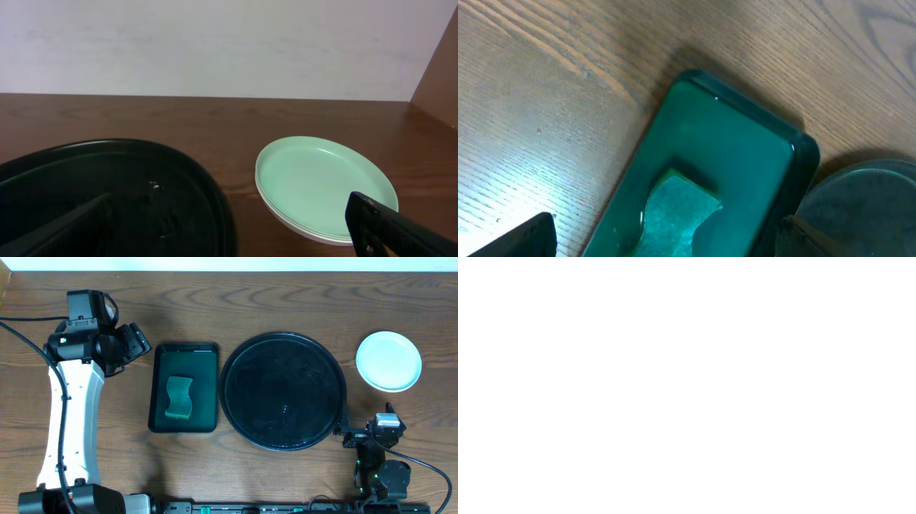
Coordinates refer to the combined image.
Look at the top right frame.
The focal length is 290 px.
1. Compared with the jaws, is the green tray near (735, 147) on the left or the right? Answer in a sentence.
Compared with the jaws, the green tray near (735, 147) is off to the right.
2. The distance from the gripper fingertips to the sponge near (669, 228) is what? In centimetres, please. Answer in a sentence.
The sponge near (669, 228) is located 20.2 cm from the end effector's fingertips.
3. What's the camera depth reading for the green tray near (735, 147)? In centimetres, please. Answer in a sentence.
The green tray near (735, 147) has a depth from the camera of 32.8 cm.
